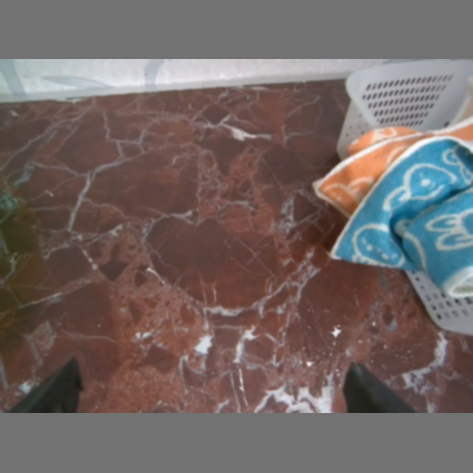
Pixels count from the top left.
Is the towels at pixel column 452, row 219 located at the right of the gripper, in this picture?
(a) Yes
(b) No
a

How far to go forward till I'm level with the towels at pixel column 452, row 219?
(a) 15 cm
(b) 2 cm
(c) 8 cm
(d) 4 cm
a

